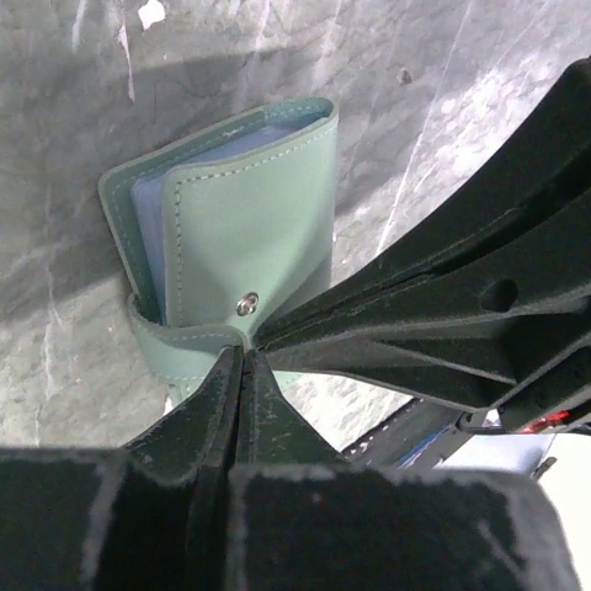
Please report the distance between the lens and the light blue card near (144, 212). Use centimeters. Around 14.7 cm.
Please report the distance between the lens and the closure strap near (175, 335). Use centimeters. Around 15.2 cm.
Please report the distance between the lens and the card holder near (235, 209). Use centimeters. Around 14.2 cm.
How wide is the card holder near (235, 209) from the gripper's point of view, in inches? 2.7 in wide.
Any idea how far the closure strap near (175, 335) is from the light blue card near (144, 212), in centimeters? Approximately 3.6 cm.
